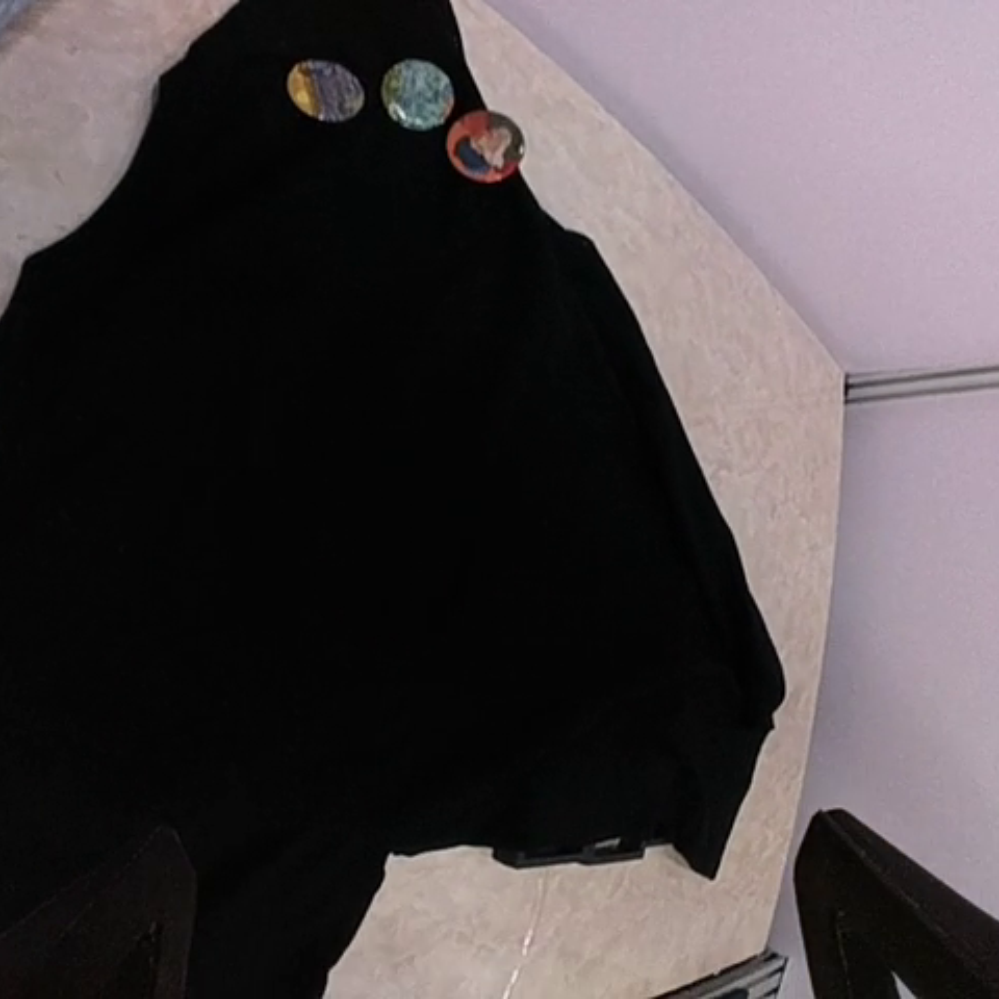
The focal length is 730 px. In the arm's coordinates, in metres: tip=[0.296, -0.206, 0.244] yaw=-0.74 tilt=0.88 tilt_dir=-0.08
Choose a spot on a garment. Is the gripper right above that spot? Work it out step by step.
Garment: pixel (340, 560)
Where the gripper would land: (86, 647)
Error right in the image: about 0.121 m
Error up in the image: about 0.035 m
Image right, in the arm's axes = (cos(yaw), sin(yaw)) = (cos(-0.74), sin(-0.74)) = (0.738, -0.674)
Image up, in the arm's axes = (-sin(yaw), cos(yaw)) = (0.674, 0.738)
Move = error right * image right + error up * image up = 0.121 * (0.738, -0.674) + 0.035 * (0.674, 0.738) = (0.113, -0.056) m
Target = tip + move = (0.296, -0.206) + (0.113, -0.056) = (0.409, -0.262) m
Distance to move = sqrt(0.113^2 + (-0.056)^2) = 0.126 m
Lined up (within 0.02 m)? 0.126 >= 0.02, so no
